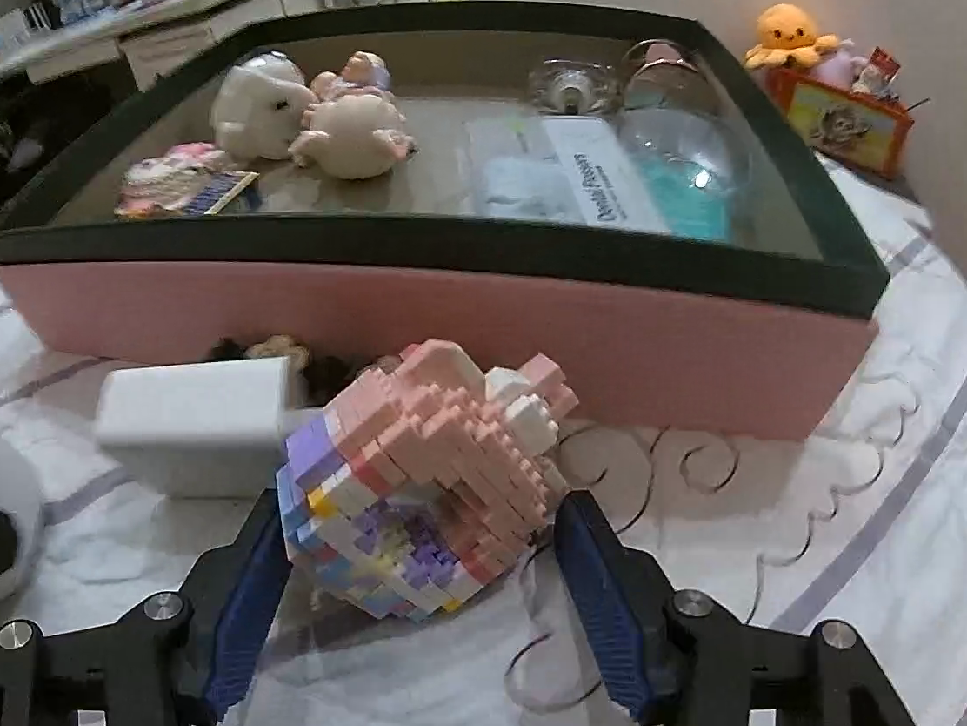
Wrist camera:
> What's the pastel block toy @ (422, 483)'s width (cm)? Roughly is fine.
6
